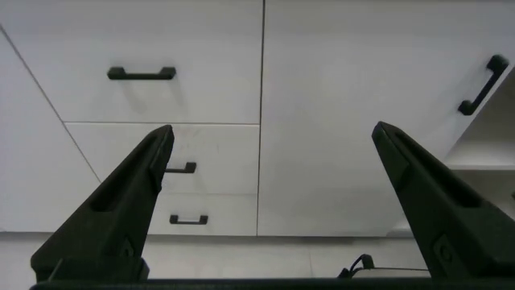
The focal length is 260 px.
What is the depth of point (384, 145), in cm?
11.9
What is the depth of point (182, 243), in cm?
84.9
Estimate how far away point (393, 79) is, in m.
0.41
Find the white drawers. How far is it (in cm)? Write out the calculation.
Location: (161, 96)
Opposite edges: (25, 62), (258, 62)
Apparent size = 258 - 25 = 233 px
Physical size ≈ 35.9 cm
Depth = focal length * physical size / apparent size = 260 * 35.9 / 233 = 40.1 cm
